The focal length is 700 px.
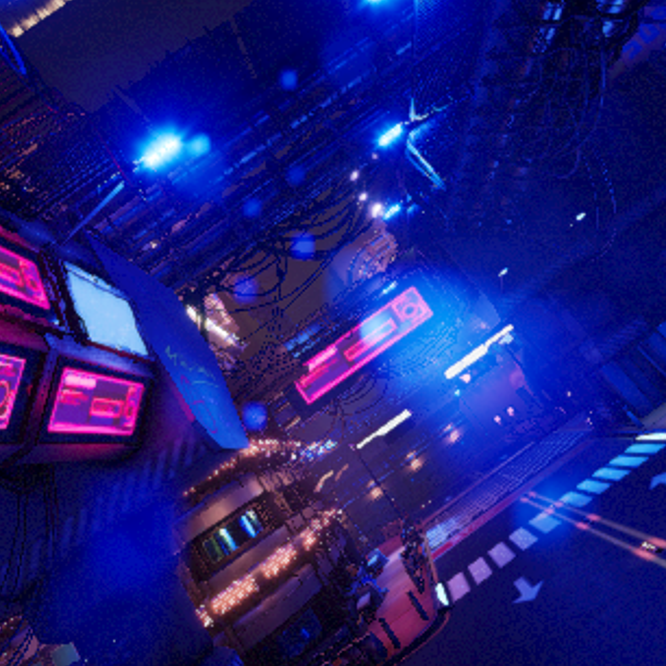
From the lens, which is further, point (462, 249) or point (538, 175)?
point (462, 249)

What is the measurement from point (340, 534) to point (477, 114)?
3222 cm

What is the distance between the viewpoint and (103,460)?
610 inches

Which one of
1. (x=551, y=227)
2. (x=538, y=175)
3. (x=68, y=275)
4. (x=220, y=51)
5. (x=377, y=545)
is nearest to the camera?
(x=68, y=275)

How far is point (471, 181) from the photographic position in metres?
28.9

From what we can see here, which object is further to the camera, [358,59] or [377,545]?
[377,545]

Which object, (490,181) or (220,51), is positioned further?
(490,181)

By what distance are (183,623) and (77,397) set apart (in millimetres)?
7544

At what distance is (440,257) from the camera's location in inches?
1426

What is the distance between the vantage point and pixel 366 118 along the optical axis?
25.7 m

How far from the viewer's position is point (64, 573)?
635 inches

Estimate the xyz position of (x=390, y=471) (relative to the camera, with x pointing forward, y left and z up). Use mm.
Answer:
(77444, -5761, -13839)

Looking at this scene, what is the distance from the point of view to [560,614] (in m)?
19.2

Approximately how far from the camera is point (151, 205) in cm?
2560

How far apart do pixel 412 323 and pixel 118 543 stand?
4157 cm

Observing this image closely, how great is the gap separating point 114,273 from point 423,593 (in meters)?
21.1

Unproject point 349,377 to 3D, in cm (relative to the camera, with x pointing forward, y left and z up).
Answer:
(5586, -110, -306)

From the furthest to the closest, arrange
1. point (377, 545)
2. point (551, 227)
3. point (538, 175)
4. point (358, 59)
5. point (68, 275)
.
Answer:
point (377, 545) → point (551, 227) → point (538, 175) → point (358, 59) → point (68, 275)

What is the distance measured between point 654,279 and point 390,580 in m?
20.9

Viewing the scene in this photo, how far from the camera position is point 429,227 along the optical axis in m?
33.9

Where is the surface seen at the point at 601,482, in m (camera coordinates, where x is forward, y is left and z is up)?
(29.19, -10.25, -5.44)

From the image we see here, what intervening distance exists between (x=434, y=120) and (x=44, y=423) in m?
15.4

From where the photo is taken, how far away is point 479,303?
123 feet
